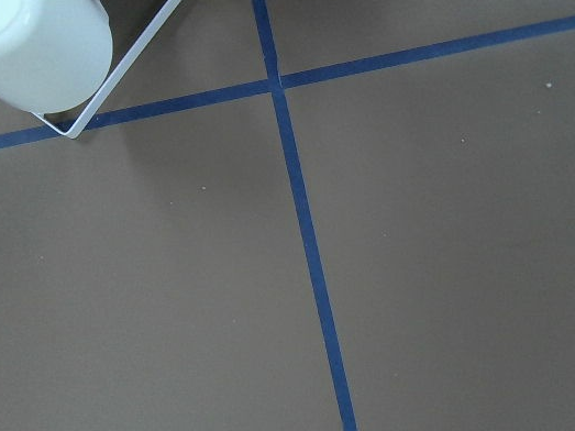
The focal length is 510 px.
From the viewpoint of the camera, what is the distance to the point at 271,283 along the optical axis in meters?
0.374

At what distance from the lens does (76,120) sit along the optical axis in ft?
1.221

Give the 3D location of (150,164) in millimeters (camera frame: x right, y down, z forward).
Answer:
(-100, -37, 374)

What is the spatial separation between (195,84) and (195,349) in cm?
19.4

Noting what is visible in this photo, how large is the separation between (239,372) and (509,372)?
20.0cm

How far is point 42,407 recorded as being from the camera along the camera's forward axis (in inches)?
14.44

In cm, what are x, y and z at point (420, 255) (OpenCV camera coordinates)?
(9.8, 3.0, 37.8)

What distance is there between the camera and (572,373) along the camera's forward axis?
1.239ft

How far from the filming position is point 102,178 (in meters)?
0.373

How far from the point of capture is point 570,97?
38.4 centimetres

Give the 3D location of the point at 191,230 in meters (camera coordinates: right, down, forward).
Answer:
(-0.070, 0.011, 0.374)

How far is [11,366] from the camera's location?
1.204 feet

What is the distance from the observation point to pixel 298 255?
0.375 meters

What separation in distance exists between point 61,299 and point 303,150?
0.683 ft

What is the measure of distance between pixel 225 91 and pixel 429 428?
0.951 ft

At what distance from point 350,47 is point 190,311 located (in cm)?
22.7

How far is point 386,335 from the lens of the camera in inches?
14.77

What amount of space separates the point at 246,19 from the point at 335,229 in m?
0.167
